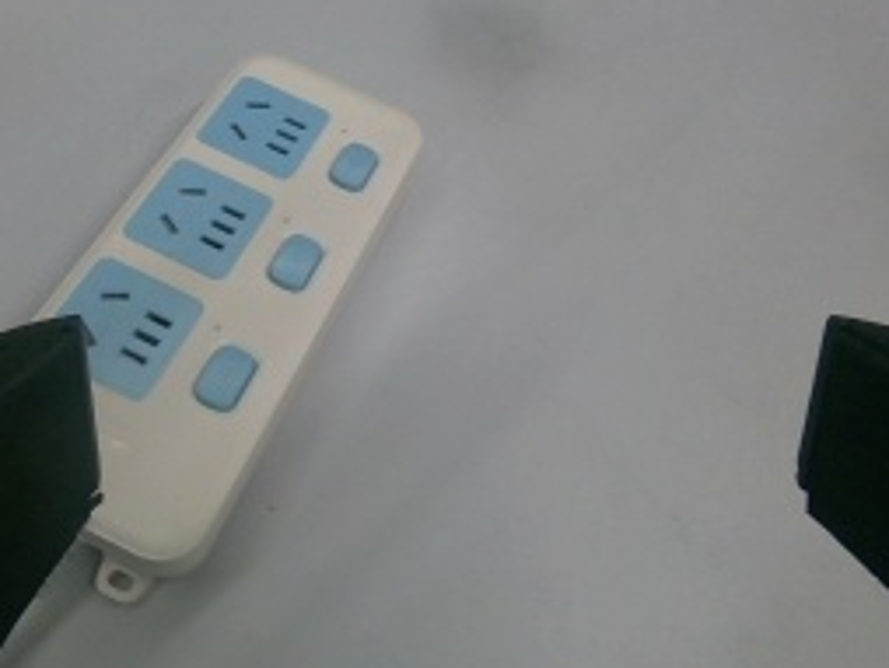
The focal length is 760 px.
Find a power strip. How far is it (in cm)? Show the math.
Position in the image: (204, 285)
Edges: (82, 263), (295, 377)
Span in the image = √((295 - 82)² + (377 - 263)²) = 242 px
Physical span ≈ 6.9 cm
Depth = focal length · physical span / span in the image = 760 · 6.9 / 242 = 21.7 cm
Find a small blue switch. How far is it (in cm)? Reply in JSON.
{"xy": [299, 257], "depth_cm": 22.9}
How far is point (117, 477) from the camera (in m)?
0.193
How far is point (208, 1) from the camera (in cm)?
31.7
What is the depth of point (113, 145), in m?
0.275
